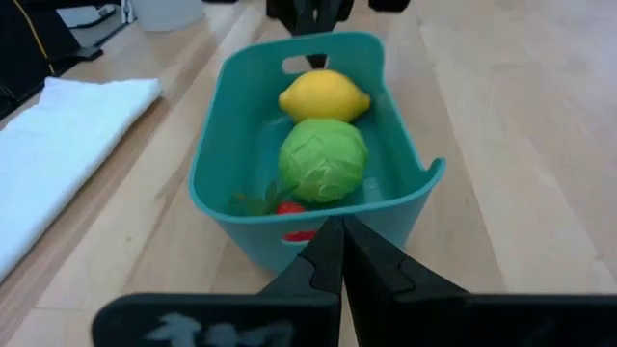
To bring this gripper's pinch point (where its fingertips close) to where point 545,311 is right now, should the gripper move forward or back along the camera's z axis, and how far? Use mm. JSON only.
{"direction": "back", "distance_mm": 75}

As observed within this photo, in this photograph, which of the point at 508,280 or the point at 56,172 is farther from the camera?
the point at 56,172

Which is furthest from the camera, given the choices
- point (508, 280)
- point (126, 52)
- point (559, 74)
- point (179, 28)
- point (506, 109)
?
point (179, 28)

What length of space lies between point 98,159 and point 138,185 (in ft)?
0.15

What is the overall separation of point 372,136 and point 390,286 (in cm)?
17.3

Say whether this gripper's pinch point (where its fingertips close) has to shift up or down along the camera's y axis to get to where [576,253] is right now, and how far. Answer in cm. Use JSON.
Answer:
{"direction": "down", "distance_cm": 2.0}

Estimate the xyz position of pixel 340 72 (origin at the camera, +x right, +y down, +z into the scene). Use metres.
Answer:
(0.022, -0.075, 0.230)

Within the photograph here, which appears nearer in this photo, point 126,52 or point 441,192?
point 441,192

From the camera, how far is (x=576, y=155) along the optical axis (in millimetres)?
197

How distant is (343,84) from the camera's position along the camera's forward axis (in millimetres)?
209

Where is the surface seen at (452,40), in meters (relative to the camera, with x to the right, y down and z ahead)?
(0.147, -0.139, 0.322)

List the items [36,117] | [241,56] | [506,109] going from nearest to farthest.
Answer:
[241,56] → [506,109] → [36,117]

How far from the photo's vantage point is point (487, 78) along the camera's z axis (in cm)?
26.6

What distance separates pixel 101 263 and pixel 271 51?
17.3 cm

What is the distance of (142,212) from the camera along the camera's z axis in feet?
0.68

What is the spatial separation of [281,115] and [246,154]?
0.05 meters

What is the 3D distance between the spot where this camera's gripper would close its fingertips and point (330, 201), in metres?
0.07

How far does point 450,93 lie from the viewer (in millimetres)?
259

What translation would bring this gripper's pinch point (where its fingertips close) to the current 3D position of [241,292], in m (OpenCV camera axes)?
(-0.046, 0.042, 0.051)

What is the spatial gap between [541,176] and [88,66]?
1.586 ft

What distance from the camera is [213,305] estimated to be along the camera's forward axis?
3.4 centimetres

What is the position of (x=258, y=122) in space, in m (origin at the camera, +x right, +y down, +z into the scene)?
(-0.039, -0.040, 0.238)

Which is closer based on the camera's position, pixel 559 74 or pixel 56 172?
pixel 56 172

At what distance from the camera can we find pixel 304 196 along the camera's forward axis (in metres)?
0.17

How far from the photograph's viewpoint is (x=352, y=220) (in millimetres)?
98

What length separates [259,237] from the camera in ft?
0.41

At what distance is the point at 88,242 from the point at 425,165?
0.728 ft
